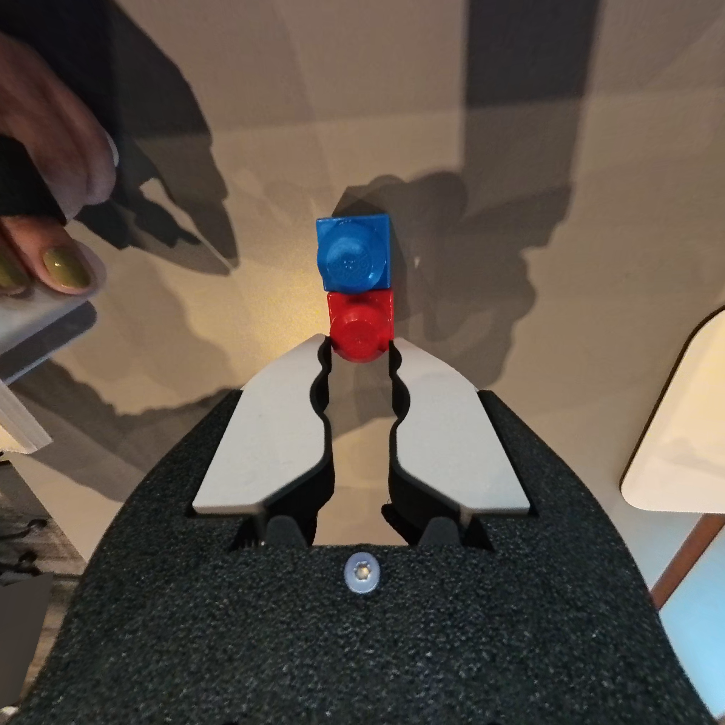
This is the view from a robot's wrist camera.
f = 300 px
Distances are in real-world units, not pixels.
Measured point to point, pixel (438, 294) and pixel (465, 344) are 37 mm apart.
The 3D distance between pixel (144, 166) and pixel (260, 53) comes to 80 mm.
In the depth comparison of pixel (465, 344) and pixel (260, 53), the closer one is pixel (260, 53).
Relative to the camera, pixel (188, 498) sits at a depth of 63 mm.
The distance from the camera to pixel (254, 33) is 131 mm.
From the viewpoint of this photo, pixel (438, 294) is 177 mm away.
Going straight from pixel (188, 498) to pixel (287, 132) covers 162 mm.
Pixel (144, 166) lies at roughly 157 mm from the camera.
